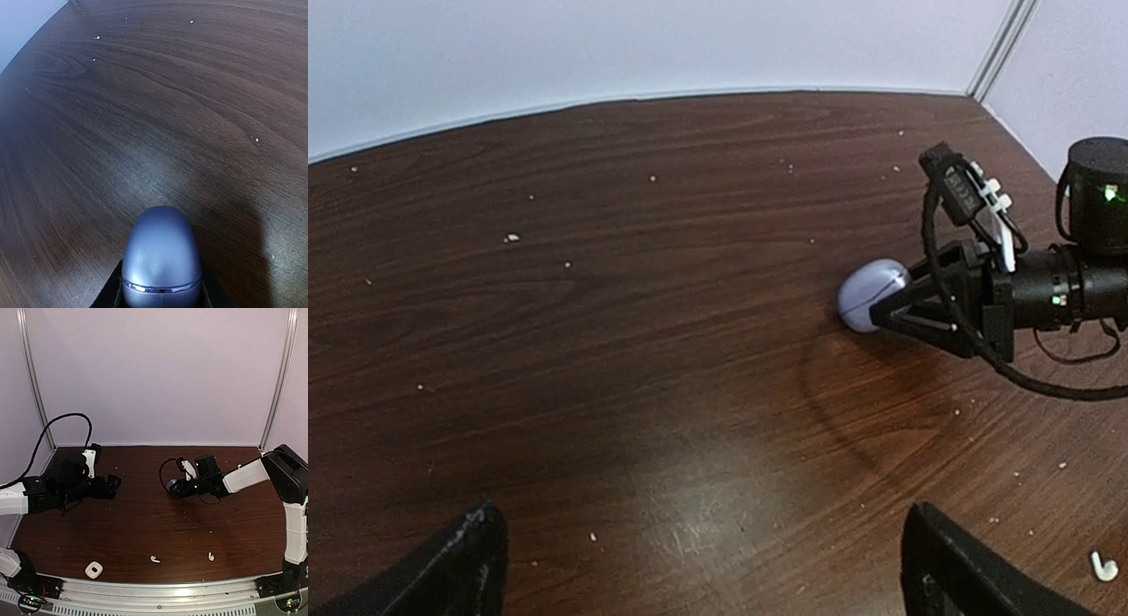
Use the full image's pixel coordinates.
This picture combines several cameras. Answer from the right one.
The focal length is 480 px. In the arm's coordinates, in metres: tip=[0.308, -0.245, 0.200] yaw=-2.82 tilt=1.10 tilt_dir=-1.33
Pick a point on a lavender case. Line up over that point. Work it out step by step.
Lavender case: pixel (872, 293)
Where the gripper would land: (650, 580)
Error right in the picture ≈ 0.153 m
Error up in the picture ≈ 0.196 m
Picture right, in the arm's axes = (cos(yaw), sin(yaw)) = (cos(-2.82), sin(-2.82)) = (-0.949, -0.316)
Picture up, in the arm's axes = (-sin(yaw), cos(yaw)) = (0.316, -0.949)
Move = error right × picture right + error up × picture up = 0.153 × (-0.949, -0.316) + 0.196 × (0.316, -0.949) = (-0.083, -0.234) m
Target = tip + move = (0.308, -0.245) + (-0.083, -0.234) = (0.225, -0.479) m
Length of the move = √((-0.083)² + (-0.234)²) = 0.248 m
Lined up already (within 0.02 m)? 0.248 ≥ 0.02, so no
